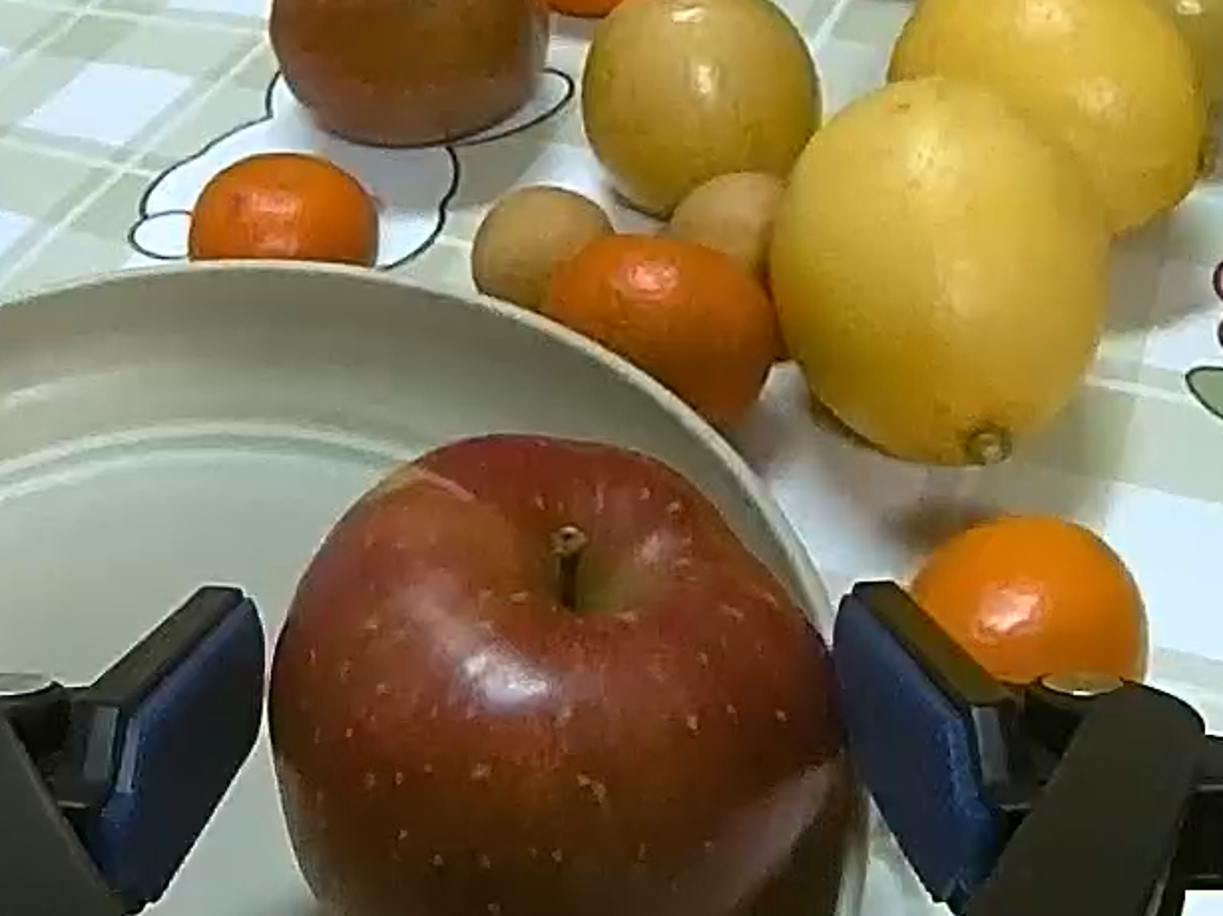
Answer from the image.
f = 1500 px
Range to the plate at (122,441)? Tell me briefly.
Roughly 24.7 centimeters.
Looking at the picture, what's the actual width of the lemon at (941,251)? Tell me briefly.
Maybe 5.6 centimeters.
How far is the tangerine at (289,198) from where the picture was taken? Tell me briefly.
Maybe 27.3 centimeters.
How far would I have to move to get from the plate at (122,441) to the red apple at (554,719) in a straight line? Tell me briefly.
I get 14.8 centimeters.
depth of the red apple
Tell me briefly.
The camera is 11.8 centimeters from the red apple.
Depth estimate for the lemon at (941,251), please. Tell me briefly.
Its depth is about 21.4 centimeters.
